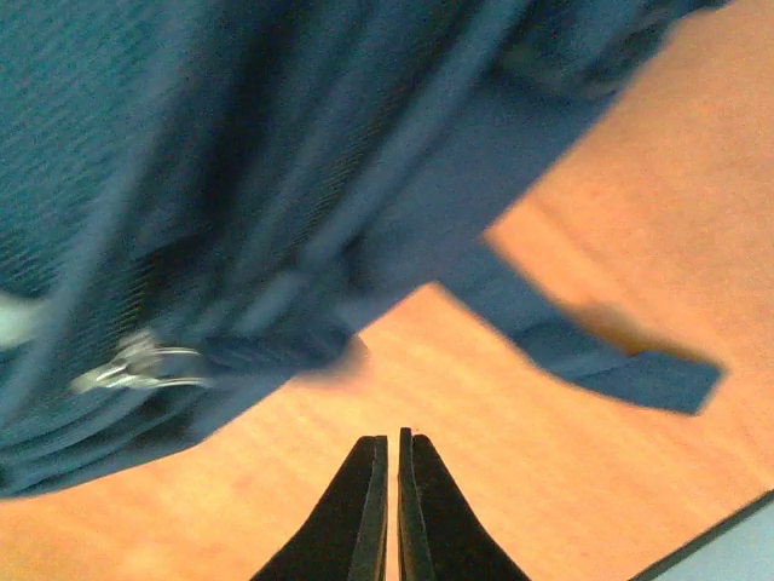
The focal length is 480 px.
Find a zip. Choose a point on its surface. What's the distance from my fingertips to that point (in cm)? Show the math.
Where the fingertips would meet: pixel (392, 457), depth ≈ 9.5 cm
Zip: pixel (138, 362), depth ≈ 16.1 cm
Forward = object depth - fingertip depth = 16.1 - 9.5 = 6.6 cm
Right of the fingertips ≈ -8.6 cm
Down from the fingertips ≈ -0.9 cm
Straight-line distance = √(forward² + right² + down²) = √(6.6² + (-8.6)² + (-0.9)²) = 10.9 cm
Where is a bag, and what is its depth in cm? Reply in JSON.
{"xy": [237, 176], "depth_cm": 14.8}
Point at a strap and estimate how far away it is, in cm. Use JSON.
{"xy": [651, 378], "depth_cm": 19.4}
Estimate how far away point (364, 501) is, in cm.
6.7
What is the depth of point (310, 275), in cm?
16.1
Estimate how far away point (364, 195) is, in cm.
15.0
